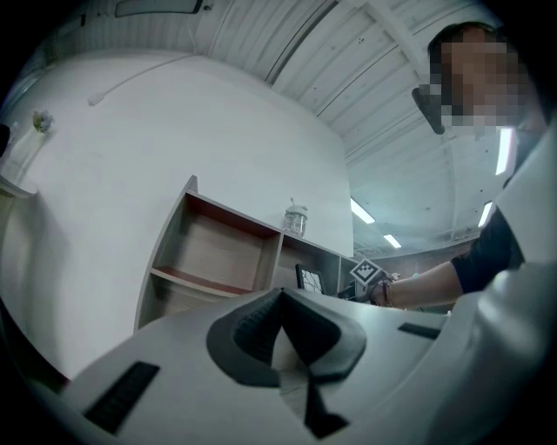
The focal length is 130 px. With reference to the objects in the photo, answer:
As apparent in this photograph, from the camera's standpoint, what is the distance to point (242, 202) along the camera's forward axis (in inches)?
20.76

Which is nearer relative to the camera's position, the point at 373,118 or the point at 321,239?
the point at 321,239

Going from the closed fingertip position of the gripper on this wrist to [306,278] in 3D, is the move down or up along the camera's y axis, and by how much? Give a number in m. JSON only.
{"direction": "down", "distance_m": 0.125}

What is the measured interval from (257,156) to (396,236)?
4859 mm

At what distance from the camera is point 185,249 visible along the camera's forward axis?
1.211ft

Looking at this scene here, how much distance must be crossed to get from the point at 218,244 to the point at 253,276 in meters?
0.171

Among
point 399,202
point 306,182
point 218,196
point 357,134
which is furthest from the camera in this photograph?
point 399,202

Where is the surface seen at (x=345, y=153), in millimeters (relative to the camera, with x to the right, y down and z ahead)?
(993, -1028, 1685)

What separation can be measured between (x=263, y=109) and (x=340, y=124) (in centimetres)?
112.3

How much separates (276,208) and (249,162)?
10.40 inches

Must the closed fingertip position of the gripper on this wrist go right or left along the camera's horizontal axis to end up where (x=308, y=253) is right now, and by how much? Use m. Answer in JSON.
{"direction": "right", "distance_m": 0.128}

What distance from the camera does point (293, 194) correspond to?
688 millimetres

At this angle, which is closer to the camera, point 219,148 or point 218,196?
point 218,196

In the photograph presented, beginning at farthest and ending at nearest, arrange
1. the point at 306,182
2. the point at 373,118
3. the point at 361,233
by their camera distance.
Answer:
the point at 361,233
the point at 373,118
the point at 306,182

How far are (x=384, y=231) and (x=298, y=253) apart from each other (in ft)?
13.507

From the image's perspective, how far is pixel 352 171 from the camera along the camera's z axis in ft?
6.360

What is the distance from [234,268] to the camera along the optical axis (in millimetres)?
432

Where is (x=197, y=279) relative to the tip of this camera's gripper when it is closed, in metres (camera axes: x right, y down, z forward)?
(-0.241, 0.109, 0.213)

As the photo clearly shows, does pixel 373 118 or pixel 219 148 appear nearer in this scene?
pixel 219 148

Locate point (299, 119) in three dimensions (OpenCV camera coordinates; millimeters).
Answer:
(195, -958, 1023)

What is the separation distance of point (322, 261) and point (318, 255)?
0.064 m

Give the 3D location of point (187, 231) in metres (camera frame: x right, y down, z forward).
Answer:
(-0.303, 0.030, 0.386)

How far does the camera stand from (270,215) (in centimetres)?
57.7

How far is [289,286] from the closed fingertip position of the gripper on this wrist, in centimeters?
46.7

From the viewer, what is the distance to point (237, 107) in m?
0.672

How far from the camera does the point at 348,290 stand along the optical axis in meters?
0.319

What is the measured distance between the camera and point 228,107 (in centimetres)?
63.5
